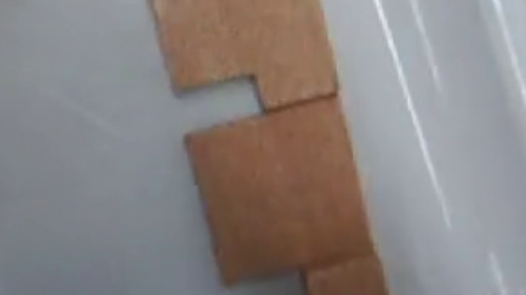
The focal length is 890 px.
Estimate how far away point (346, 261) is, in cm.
14.2
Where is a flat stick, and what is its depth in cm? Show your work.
Location: (279, 181)
Opposite edges: (260, 115), (300, 270)
Apparent size = √((300 - 260)² + (270 - 115)²) = 160 px
Real size ≈ 2.6 cm
Depth = focal length × real size / apparent size = 890 × 2.6 / 160 = 14.5 cm
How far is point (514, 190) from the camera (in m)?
0.147
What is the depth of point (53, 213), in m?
0.141
